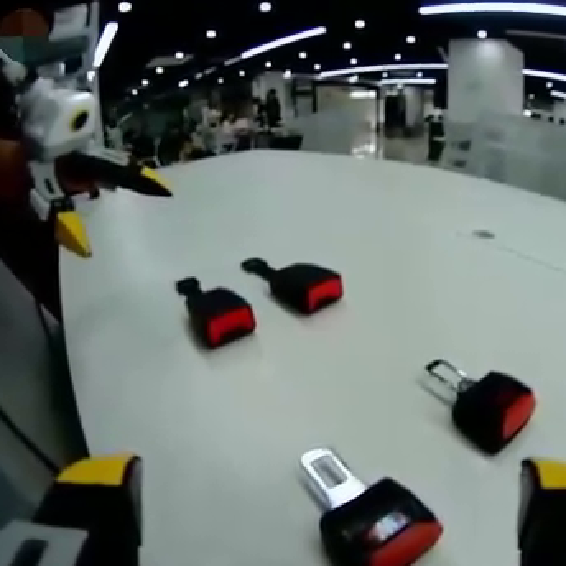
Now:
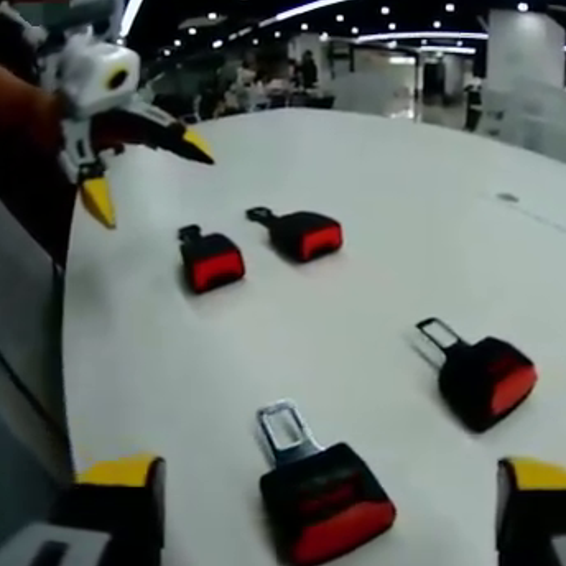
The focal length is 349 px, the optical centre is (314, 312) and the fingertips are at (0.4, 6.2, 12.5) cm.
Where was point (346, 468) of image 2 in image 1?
[394, 498]
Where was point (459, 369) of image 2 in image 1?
[470, 403]
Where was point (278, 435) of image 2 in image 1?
[324, 478]
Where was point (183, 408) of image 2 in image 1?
[223, 459]
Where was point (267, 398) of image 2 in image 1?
[306, 447]
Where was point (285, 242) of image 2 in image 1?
[288, 295]
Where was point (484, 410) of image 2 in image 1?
[496, 435]
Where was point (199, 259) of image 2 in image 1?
[211, 315]
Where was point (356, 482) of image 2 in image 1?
[405, 509]
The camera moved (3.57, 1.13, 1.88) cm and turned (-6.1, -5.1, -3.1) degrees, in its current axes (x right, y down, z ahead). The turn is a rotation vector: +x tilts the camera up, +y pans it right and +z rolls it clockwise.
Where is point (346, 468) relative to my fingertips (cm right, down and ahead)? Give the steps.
Match in image 1: (394, 498)
Lens distortion: too large to triangulate
Depth ≈ 13.9 cm
Right of the camera ≈ 1.4 cm
Down from the camera ≈ 6.7 cm
Offset = (right, down, depth) - fingertips = (1.4, 6.7, 13.9) - (0.4, 6.2, 12.5) = (1.0, 0.5, 1.4) cm
Between the fingers? maybe
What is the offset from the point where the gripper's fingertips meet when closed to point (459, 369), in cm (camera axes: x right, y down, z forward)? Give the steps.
Match in image 1: (470, 403)
Lens distortion: too large to triangulate
Depth ≈ 18.4 cm
Right of the camera ≈ 8.2 cm
Down from the camera ≈ 3.2 cm
Offset = (right, down, depth) - fingertips = (8.2, 3.2, 18.4) - (0.4, 6.2, 12.5) = (7.8, -3.0, 5.9) cm
Between the fingers? no
